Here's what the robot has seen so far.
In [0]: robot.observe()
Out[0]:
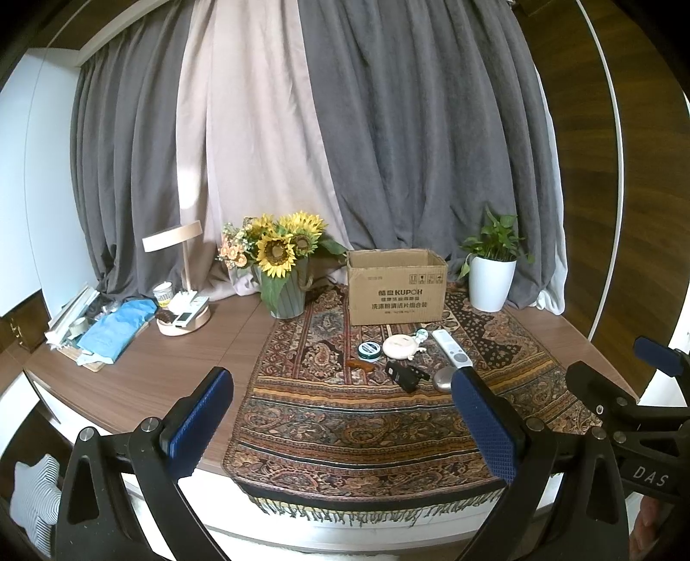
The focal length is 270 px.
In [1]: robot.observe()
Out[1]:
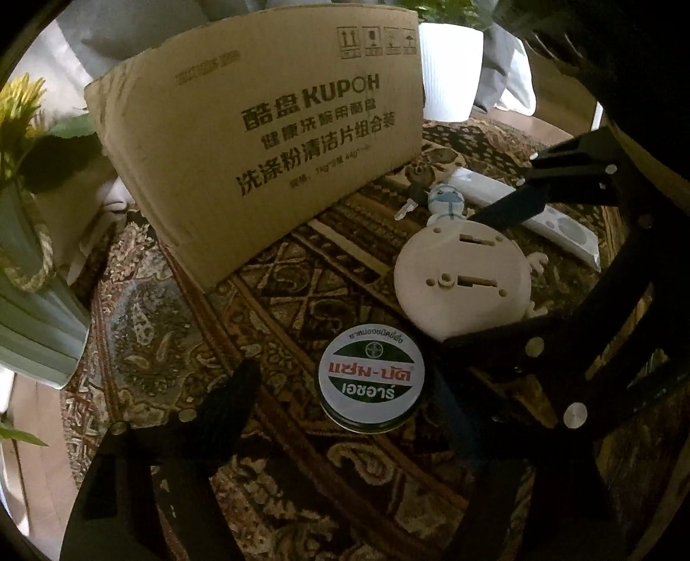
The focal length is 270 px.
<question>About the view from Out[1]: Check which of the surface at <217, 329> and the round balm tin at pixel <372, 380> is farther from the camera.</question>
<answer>the surface at <217, 329></answer>
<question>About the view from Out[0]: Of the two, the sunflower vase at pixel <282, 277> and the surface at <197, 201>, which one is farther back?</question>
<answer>the surface at <197, 201></answer>
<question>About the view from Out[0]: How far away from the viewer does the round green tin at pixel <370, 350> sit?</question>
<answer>51.9 cm</answer>
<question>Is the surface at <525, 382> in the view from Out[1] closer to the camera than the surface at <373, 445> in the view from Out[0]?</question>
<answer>yes</answer>
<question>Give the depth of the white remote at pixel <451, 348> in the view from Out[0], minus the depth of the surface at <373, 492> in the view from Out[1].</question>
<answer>42.6 cm</answer>
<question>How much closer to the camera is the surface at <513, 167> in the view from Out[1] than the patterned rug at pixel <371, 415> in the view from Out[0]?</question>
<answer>17.5 cm</answer>
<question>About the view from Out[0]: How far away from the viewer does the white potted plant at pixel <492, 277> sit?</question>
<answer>60.6 cm</answer>
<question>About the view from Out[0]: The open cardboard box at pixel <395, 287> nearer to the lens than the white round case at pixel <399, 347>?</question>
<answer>no</answer>
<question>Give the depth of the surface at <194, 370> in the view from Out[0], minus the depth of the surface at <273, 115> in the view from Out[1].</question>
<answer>38.0 cm</answer>
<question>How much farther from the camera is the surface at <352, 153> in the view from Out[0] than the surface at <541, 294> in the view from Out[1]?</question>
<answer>51.3 cm</answer>
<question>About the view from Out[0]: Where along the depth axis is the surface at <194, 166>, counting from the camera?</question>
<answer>64.9 cm</answer>
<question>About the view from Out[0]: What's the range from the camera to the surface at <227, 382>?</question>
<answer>9.7 cm</answer>
